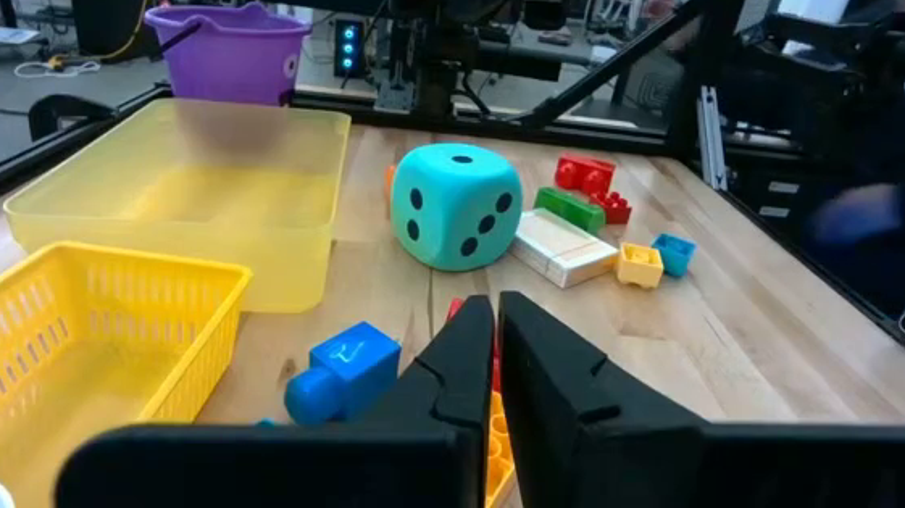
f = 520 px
In reality, the teal die located at (458,184) is eleven centimetres wide.
In this image, the depth of the blue brick located at (676,249) is roughly forty-five centimetres.
The yellow basket located at (81,349) appears at a camera distance of twenty-nine centimetres.
From the viewpoint of this photo, the teal die located at (458,184) is thirty-seven centimetres away.
